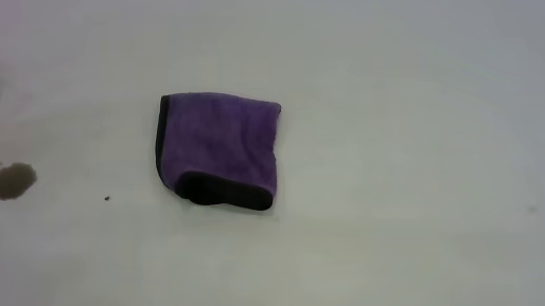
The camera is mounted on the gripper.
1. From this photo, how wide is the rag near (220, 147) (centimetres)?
Approx. 10.7 centimetres.
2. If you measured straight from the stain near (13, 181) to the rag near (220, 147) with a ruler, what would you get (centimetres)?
Approx. 18.4 centimetres.
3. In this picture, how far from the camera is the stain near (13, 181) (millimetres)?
Approx. 576 millimetres.
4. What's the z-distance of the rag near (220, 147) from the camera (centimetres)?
Approx. 58.7 centimetres.
